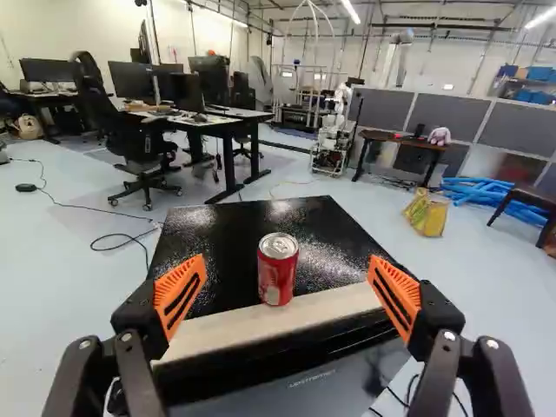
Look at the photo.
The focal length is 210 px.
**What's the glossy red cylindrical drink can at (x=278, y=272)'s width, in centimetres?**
5.3 cm

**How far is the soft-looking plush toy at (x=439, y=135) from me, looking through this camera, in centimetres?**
244.4 cm

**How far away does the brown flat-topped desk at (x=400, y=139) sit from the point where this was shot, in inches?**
102.6 in

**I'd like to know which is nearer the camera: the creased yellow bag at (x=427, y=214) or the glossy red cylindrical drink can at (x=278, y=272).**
the glossy red cylindrical drink can

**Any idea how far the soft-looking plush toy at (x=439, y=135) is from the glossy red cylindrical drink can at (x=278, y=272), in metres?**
3.024 m

